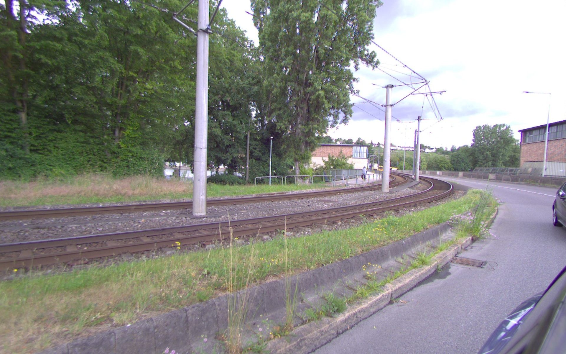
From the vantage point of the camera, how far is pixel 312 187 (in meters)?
19.8

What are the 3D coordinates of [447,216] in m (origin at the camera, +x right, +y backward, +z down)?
(4.58, -7.97, 1.12)

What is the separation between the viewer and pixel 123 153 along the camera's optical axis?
626 inches

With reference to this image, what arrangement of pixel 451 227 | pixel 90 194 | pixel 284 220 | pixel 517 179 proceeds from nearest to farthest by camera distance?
1. pixel 451 227
2. pixel 284 220
3. pixel 90 194
4. pixel 517 179

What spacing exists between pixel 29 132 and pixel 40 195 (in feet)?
18.4

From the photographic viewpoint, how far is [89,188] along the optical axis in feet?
38.6

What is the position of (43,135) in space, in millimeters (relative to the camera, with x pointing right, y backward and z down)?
(-11100, -13765, -1727)

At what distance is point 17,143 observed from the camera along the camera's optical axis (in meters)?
13.2

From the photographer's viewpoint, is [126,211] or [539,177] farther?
[539,177]

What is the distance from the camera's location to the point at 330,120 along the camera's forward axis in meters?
25.2

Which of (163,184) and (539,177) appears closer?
(163,184)

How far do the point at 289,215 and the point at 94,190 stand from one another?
829cm

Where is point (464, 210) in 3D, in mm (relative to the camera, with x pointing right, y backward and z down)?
(5738, -9049, 1107)

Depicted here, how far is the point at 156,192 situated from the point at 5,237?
754 cm

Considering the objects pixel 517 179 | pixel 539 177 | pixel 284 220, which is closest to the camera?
pixel 284 220

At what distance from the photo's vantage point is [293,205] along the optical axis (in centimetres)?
1167

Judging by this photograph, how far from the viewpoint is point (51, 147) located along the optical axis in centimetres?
1416

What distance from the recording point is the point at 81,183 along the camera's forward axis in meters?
11.8

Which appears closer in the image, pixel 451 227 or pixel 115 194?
pixel 451 227

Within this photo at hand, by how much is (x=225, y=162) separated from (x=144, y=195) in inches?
574

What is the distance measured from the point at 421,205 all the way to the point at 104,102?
1655cm

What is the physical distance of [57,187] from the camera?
12.2 metres

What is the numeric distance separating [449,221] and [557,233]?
3261 millimetres
